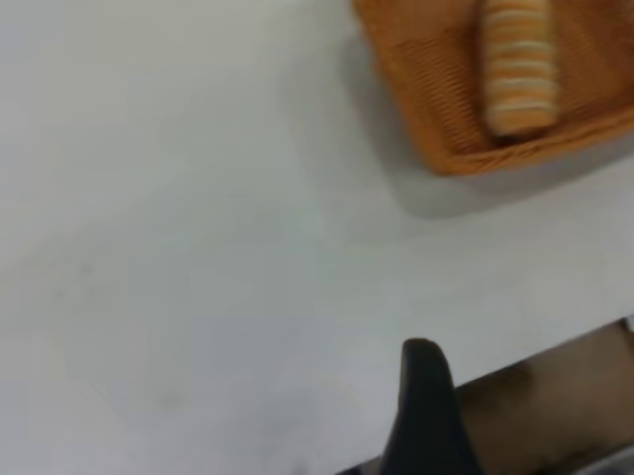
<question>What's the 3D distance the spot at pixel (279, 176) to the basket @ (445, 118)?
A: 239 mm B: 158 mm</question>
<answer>B</answer>
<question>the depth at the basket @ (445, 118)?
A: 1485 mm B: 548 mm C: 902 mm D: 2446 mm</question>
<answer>B</answer>
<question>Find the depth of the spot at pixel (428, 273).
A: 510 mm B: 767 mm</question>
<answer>A</answer>
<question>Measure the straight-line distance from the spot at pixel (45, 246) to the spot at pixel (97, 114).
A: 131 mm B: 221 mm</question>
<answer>A</answer>
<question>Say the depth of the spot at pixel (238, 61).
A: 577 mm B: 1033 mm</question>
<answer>A</answer>
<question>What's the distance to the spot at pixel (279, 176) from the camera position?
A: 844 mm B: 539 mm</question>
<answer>B</answer>
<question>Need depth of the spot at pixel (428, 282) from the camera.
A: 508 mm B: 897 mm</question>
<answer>A</answer>
